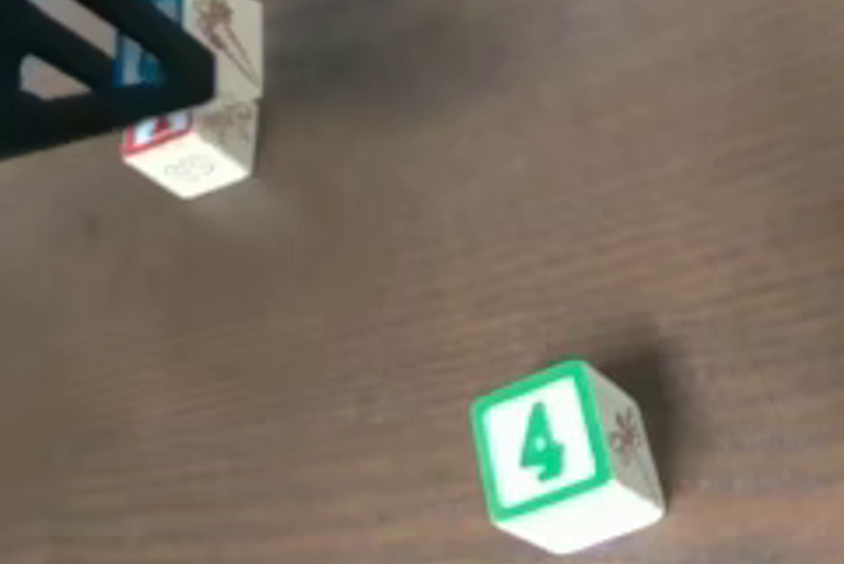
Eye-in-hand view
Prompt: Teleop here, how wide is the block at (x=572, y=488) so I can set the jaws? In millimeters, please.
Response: I'd put it at 37 mm.

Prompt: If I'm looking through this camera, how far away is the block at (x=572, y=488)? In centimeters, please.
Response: It's 23.7 cm away.

